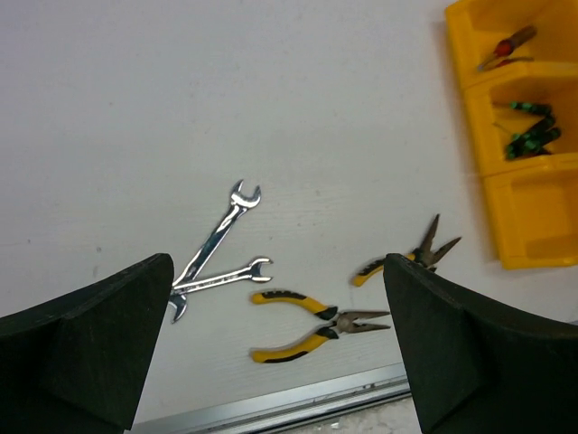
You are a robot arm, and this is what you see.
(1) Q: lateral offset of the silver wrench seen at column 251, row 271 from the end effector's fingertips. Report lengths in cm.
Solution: Left by 3.7 cm.
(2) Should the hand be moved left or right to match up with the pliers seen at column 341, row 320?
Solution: Right.
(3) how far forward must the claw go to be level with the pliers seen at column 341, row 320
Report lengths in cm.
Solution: Roughly 8.0 cm.
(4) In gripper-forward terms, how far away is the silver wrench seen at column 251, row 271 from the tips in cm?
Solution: Roughly 11.6 cm.
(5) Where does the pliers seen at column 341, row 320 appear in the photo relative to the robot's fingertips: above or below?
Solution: Below.
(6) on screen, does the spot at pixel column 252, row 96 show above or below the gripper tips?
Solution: Above.
